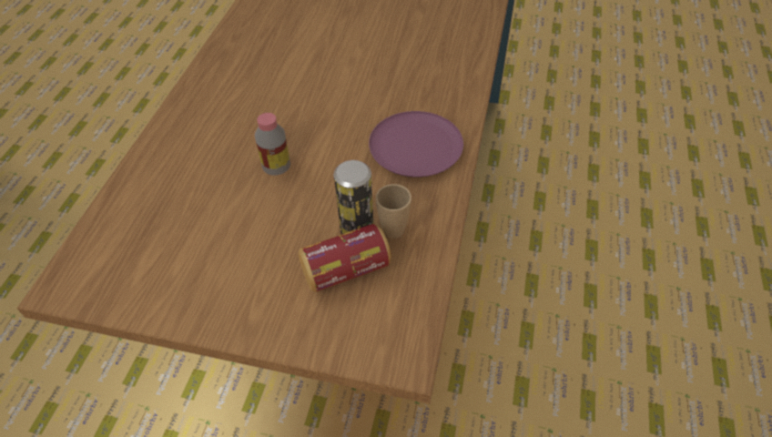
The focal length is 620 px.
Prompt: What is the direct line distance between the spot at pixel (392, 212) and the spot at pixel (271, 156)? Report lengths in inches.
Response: 9.8 in.

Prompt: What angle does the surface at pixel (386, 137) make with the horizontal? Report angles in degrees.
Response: 1°.

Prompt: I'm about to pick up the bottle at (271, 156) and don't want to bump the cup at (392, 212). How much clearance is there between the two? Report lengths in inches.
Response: 7.8 in.

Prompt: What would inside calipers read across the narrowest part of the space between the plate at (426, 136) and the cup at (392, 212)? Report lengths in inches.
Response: 3.5 in.

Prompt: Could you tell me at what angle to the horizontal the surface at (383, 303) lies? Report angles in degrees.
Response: 0°.

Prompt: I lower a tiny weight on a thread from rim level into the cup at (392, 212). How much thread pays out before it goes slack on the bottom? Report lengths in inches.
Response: 2.9 in.

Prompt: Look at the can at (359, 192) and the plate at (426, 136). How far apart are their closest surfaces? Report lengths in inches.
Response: 4.1 in.

